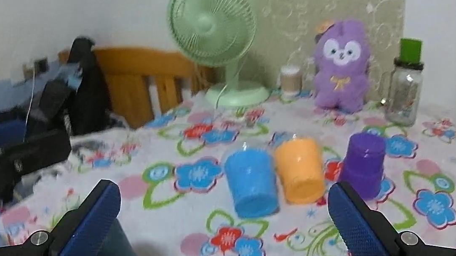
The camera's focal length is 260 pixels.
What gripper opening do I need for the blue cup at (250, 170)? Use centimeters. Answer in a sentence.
The breadth of the blue cup at (250, 170) is about 5.7 cm.

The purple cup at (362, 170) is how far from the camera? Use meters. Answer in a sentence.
The estimated depth of the purple cup at (362, 170) from the camera is 0.292 m.

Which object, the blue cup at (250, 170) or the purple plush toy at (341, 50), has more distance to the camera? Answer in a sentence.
Of the blue cup at (250, 170) and the purple plush toy at (341, 50), the one sitting further away is the purple plush toy.

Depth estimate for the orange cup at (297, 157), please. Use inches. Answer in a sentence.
From where the picture was taken, the orange cup at (297, 157) is about 12.8 in away.

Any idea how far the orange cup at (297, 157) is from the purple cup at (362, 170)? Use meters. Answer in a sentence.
The orange cup at (297, 157) and the purple cup at (362, 170) are 0.090 m apart.

